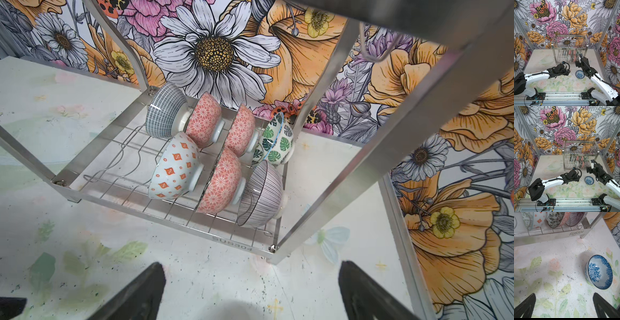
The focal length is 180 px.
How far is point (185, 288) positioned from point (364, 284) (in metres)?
0.295

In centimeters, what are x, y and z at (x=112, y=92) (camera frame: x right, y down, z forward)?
(-39.7, -20.8, 51.3)

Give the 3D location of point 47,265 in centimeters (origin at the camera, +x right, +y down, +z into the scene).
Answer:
(-31.4, 13.8, 27.4)

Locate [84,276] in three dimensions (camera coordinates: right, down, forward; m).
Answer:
(-0.257, 0.153, 0.275)

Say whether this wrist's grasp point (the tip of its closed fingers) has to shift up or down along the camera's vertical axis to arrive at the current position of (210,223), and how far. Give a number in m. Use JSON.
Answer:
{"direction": "down", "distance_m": 0.047}

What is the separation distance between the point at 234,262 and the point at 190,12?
1.671 feet

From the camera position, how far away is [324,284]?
0.320m

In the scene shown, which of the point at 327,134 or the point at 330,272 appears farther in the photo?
the point at 327,134

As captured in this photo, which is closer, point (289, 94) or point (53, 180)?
point (53, 180)

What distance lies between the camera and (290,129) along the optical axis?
342 millimetres

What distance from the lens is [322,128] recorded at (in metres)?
0.582

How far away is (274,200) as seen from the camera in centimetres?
26.5

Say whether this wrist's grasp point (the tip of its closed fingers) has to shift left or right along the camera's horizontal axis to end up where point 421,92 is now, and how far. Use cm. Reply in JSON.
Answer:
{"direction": "right", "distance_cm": 8.3}

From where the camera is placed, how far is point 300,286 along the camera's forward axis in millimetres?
314

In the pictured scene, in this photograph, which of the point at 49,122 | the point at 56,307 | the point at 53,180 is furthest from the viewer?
the point at 49,122

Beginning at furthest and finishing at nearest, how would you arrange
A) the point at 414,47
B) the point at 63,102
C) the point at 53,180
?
the point at 63,102 → the point at 414,47 → the point at 53,180

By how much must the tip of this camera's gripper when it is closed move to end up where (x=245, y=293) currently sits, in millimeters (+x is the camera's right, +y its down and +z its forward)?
(-9, 141, 202)

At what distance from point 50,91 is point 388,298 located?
0.754 m

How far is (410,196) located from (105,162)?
0.752 m

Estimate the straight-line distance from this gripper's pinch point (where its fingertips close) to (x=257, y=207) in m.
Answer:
0.160

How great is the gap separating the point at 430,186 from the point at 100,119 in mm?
829

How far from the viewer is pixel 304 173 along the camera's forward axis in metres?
0.455

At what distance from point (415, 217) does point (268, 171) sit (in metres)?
0.447

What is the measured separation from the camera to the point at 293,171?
1.490ft

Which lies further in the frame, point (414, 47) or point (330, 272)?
point (414, 47)

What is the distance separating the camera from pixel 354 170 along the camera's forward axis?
4.99 inches

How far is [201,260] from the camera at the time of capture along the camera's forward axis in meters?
0.312
